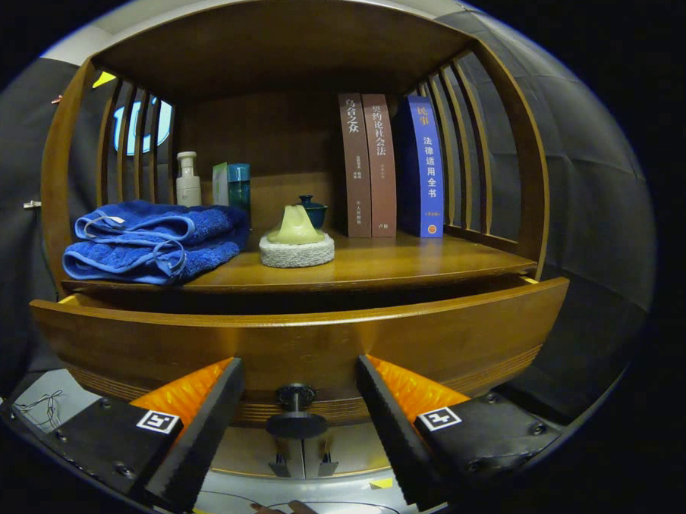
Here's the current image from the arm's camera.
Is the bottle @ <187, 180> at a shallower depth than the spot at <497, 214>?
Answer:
yes
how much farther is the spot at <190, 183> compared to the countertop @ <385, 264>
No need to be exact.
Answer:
117 mm
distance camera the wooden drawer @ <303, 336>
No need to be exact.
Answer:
124 mm
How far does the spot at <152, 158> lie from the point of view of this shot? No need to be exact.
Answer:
317 mm
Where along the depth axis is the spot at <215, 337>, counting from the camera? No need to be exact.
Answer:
115 mm
